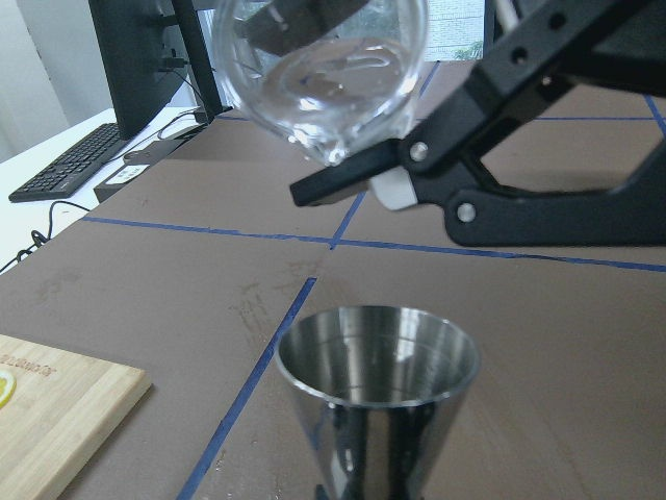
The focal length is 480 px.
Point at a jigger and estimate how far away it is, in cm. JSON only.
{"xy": [380, 375], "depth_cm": 19.7}
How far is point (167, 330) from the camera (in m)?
0.477
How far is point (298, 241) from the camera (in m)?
0.582
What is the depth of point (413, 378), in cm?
19.4
